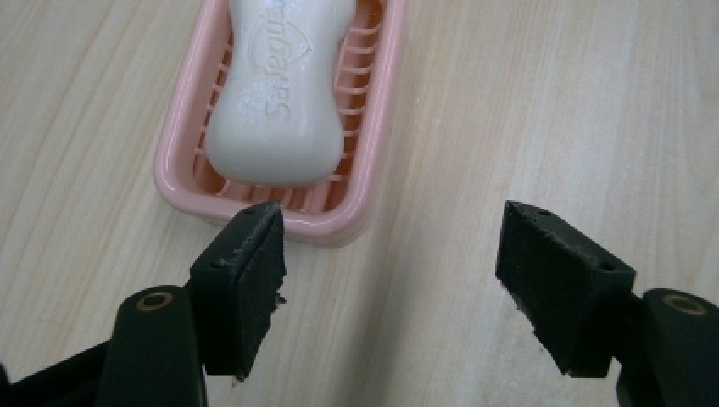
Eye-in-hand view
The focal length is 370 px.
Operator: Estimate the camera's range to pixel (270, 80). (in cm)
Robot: ~12.6 centimeters
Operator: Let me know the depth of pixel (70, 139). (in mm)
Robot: ~179 millimeters
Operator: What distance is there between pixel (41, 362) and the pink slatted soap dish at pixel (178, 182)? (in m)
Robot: ~0.105 meters
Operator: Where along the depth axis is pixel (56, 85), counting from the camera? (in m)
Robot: ~0.185 meters
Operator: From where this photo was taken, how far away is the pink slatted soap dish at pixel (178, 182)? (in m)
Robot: ~0.142 meters
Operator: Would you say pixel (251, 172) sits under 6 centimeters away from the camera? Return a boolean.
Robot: False
